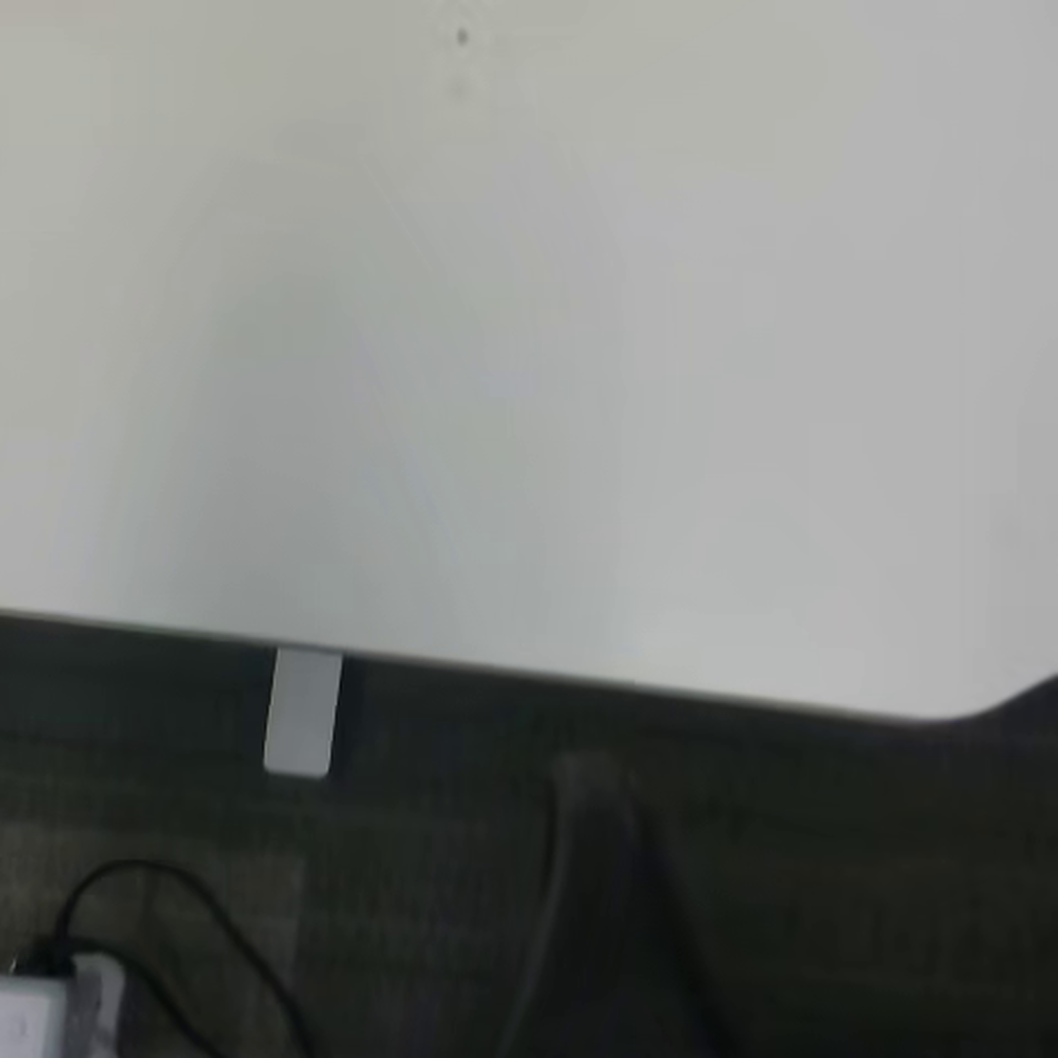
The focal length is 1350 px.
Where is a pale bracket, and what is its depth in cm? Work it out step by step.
Pixel: (300, 708)
Edge pixels: (269, 710), (335, 717)
Size in pixels = √((335 - 269)² + (717 - 710)²) = 66 px
Physical size ≈ 6.8 cm
Distance from the camera = focal length × physical size / size in pixels = 1350 × 6.8 / 66 = 139.1 cm
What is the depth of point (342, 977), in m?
1.35
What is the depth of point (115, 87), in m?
0.53
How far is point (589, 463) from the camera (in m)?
0.48
